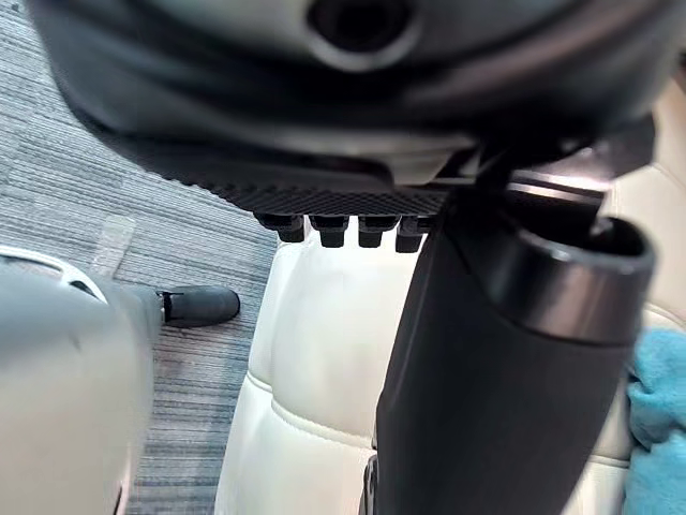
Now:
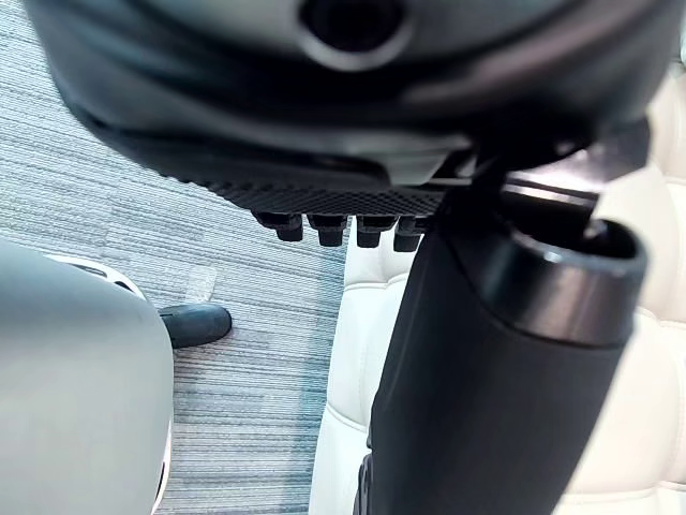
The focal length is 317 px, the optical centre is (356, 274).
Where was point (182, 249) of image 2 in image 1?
[97, 195]
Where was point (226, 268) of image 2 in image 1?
[147, 221]
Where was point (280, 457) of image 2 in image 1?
[198, 427]
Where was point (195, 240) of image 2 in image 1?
[113, 187]
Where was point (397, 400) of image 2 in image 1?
on the gripper
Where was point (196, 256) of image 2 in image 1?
[113, 205]
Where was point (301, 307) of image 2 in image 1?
[233, 270]
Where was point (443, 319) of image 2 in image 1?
on the gripper
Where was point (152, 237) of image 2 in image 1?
[62, 179]
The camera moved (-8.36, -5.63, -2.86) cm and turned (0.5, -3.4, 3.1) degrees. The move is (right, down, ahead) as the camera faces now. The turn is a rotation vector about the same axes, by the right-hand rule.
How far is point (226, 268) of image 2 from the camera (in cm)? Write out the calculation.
In image 1: (147, 221)
Lens distortion: small
Corrected for the turn = (147, 221) rotated by (-0.5, 3.4, -3.1) degrees = (171, 236)
Shift in x = 171 - 226 = -55 px
Pixels from centre = 171 - 356 = -185 px
Depth = (focal length · move right - pixels from centre · move ahead) / shift = (317 · (-8.36) - (-185) · (-2.86)) / (-55) = (-2650.12 - 529.1) / (-55) = -3179.22 / (-55) = 57.8 cm
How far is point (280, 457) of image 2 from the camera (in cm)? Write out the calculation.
In image 1: (198, 427)
Lens distortion: small
Corrected for the turn = (198, 427) rotated by (-0.5, 3.4, -3.1) degrees = (228, 434)
Shift in x = 228 - 280 = -52 px
Pixels from centre = 228 - 356 = -128 px
Depth = (focal length · move right - pixels from centre · move ahead) / shift = (317 · (-8.36) - (-128) · (-2.86)) / (-52) = (-2650.12 - 366.08) / (-52) = -3016.2 / (-52) = 58.0 cm
